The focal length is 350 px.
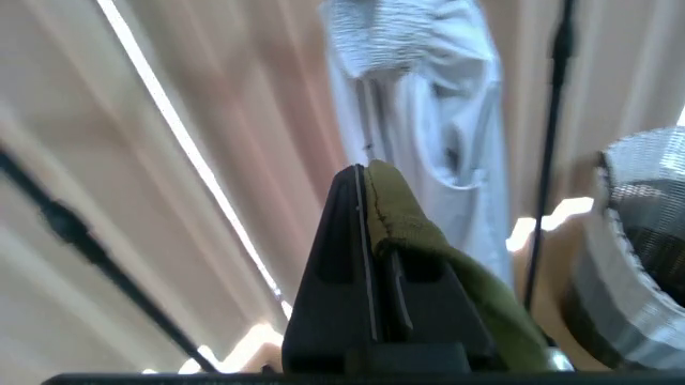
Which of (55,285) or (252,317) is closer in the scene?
(55,285)

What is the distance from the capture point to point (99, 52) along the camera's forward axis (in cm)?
56.5

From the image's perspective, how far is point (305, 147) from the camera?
75.7cm

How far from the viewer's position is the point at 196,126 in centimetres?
66.9

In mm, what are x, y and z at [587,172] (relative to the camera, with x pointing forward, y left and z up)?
(1077, -772, 61)

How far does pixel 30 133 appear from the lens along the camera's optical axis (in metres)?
0.590

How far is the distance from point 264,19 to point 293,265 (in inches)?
23.77

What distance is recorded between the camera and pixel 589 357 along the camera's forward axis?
0.881 metres

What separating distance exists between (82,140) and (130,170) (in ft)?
0.302

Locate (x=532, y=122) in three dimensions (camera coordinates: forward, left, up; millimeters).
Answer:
(901, -503, 181)

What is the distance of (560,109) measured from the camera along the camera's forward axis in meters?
0.661

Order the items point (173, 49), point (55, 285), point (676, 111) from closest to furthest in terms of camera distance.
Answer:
point (173, 49)
point (55, 285)
point (676, 111)

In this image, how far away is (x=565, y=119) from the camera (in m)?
0.929

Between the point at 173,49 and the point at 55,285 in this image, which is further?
the point at 55,285

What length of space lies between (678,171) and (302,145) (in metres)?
0.929

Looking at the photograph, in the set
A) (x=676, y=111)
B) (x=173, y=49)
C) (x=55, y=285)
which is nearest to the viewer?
(x=173, y=49)

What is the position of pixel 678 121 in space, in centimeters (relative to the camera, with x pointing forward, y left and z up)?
(104.8, -102.5, 21.3)

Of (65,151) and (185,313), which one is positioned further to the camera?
(185,313)

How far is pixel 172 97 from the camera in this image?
2.060 ft

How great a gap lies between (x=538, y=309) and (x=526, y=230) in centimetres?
25.7

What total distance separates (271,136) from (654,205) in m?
1.008

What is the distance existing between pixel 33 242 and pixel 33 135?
0.262m

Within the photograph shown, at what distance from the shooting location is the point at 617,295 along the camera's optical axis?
2.314 feet
